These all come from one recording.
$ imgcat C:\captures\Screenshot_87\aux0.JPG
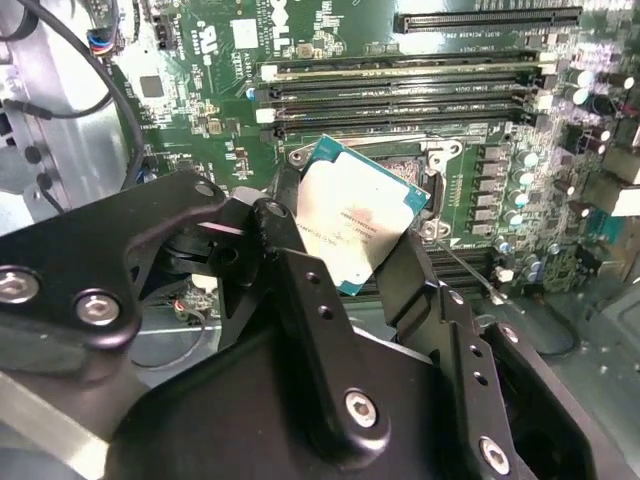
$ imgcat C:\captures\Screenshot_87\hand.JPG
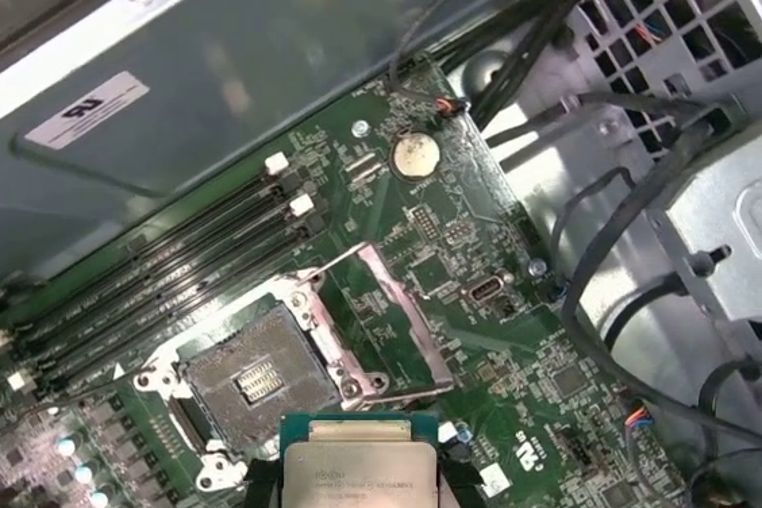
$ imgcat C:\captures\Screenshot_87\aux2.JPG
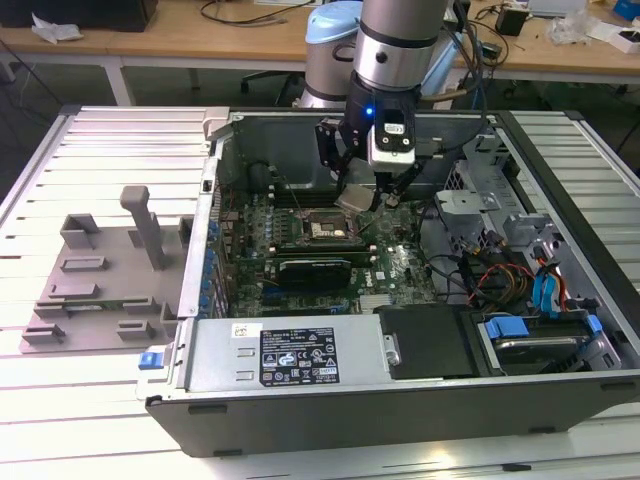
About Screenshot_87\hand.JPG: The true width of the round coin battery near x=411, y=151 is 0.9 in.
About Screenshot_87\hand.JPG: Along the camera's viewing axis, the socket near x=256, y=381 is 9.8 in out.
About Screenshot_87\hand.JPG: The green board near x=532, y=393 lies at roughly 9.7 in from the camera.
